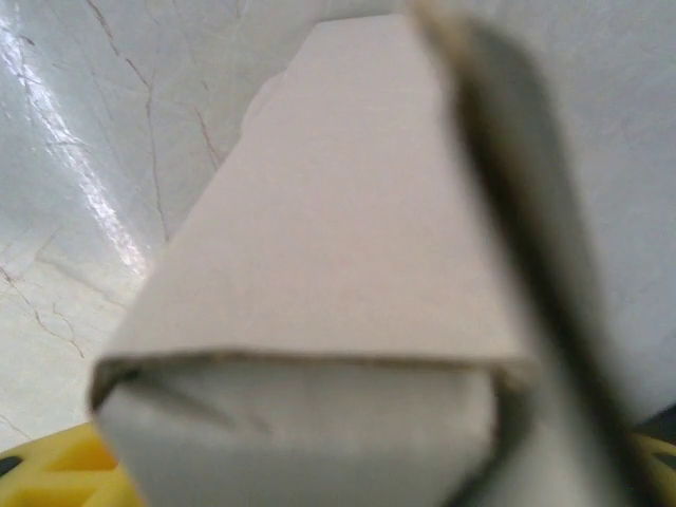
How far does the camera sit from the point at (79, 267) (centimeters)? 16.9 centimeters
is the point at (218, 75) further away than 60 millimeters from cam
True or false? true
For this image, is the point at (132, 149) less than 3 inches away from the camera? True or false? false
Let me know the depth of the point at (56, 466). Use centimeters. 6.1 centimeters
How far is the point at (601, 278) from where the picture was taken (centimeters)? 21.4 centimeters
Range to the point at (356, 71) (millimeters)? 97 millimeters
